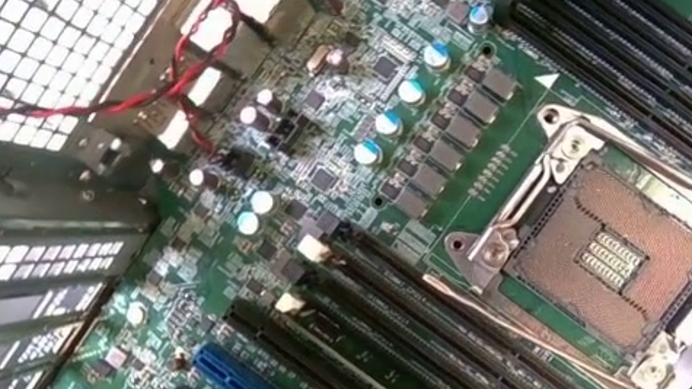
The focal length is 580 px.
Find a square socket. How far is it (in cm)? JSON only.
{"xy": [614, 251], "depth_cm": 20.4}
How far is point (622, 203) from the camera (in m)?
0.201
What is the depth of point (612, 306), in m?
0.203
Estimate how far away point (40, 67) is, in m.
0.150
